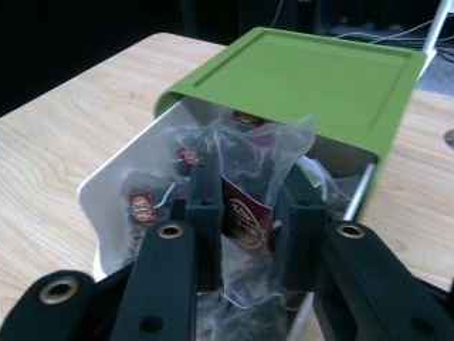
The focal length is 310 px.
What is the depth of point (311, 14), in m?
1.48
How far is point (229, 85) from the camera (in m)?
0.21
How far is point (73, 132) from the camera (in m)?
0.41
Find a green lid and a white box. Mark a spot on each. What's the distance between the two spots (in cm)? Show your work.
Green lid: at (309, 78), depth ≈ 21.1 cm
White box: at (98, 195), depth ≈ 18.9 cm
Difference in the image plane ≈ 15.7 cm
Depth difference = 21.1 - 18.9 = 2.2 cm
Total distance = √(difference in the image plane² + depth difference²) = √(15.7² + 2.2²) = 15.9 cm
